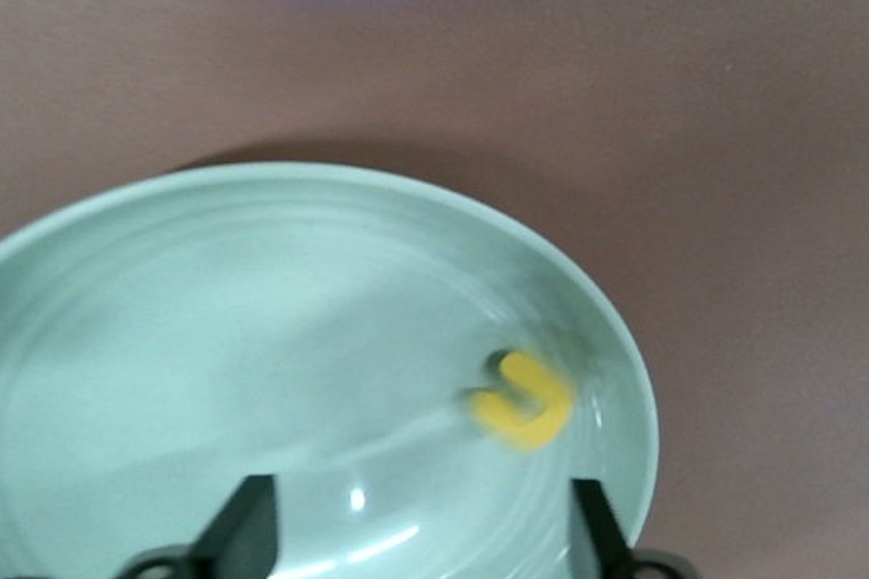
In the wrist camera image, what side-to-side and up-down translation aligns the tool tip with the green plate at (132, 369)? -> Left by 7.4 centimeters, up by 3.4 centimeters
